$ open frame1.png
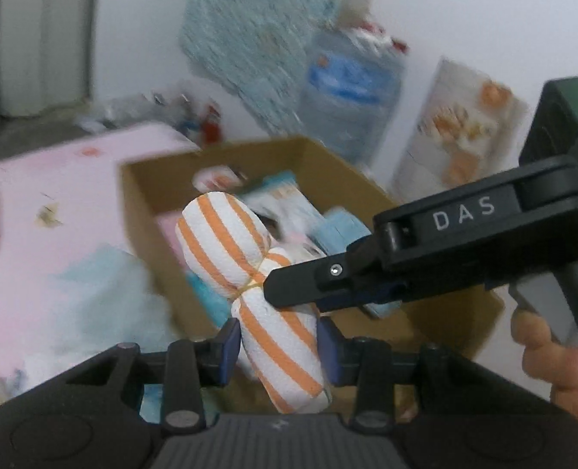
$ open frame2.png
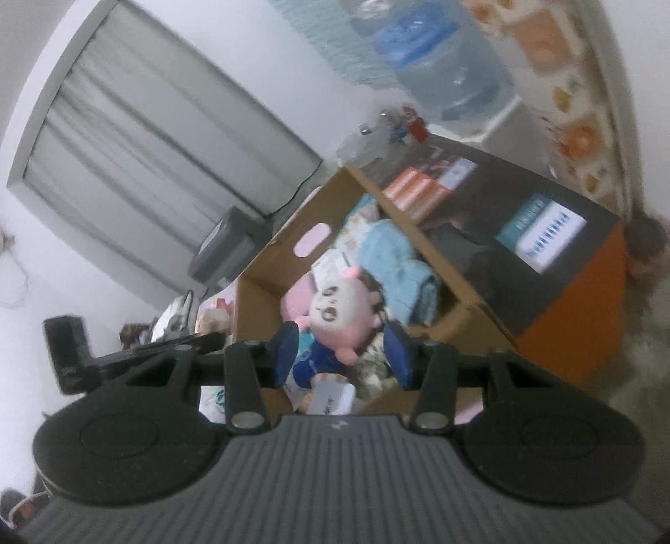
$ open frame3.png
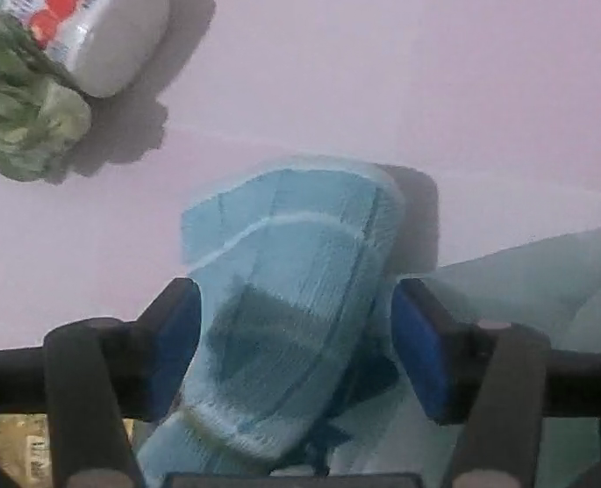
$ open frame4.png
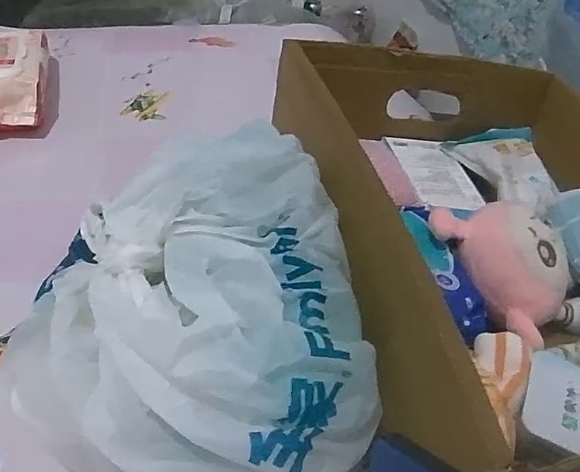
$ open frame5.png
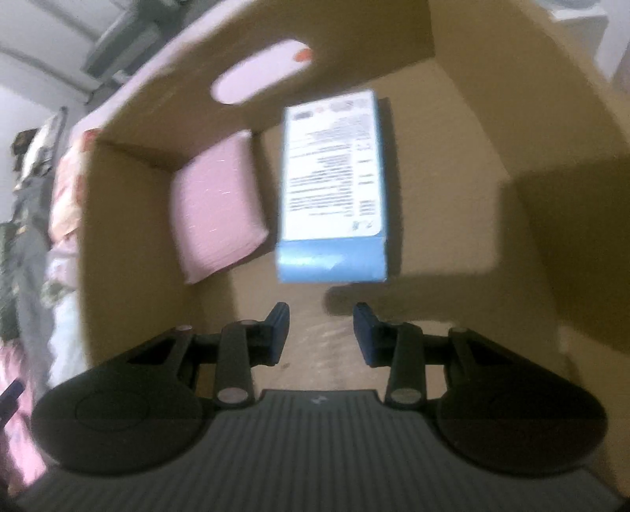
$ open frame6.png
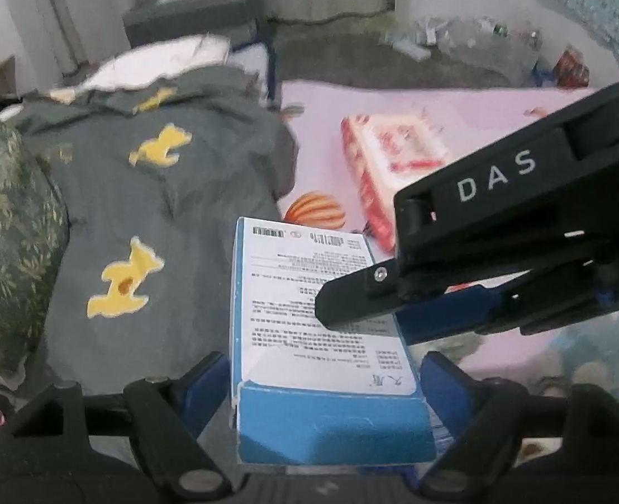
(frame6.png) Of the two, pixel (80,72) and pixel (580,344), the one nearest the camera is pixel (580,344).
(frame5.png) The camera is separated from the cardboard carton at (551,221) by 12 cm.
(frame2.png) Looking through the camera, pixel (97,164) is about 218 cm away.
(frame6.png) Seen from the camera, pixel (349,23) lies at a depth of 204 cm.
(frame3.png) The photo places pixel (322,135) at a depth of 22 cm.
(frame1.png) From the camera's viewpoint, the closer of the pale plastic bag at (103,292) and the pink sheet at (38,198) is the pale plastic bag.
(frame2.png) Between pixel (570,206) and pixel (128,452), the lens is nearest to pixel (128,452).
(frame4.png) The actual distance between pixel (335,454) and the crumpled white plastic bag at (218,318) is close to 8 cm.
